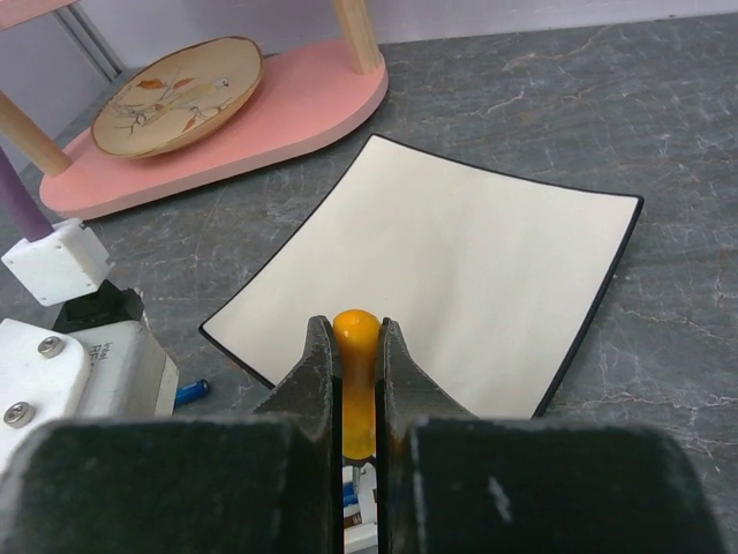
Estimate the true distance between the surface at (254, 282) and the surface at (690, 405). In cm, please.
They're about 27.2 cm apart.

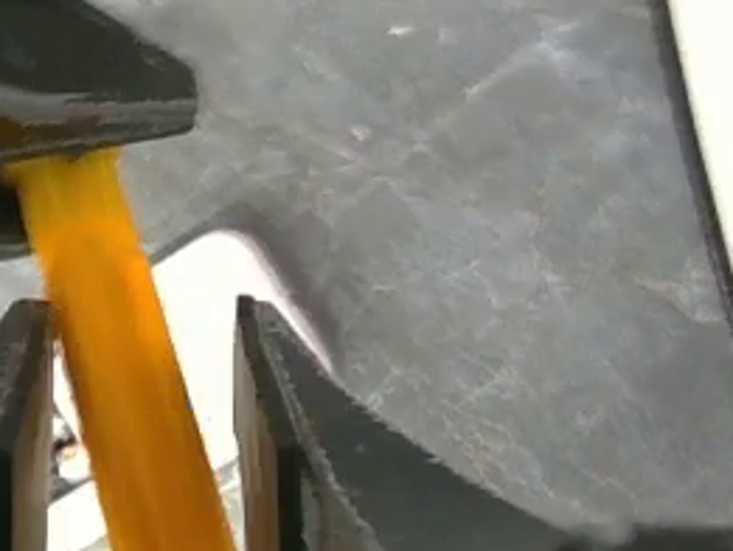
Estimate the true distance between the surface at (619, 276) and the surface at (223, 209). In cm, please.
They're about 9.4 cm apart.

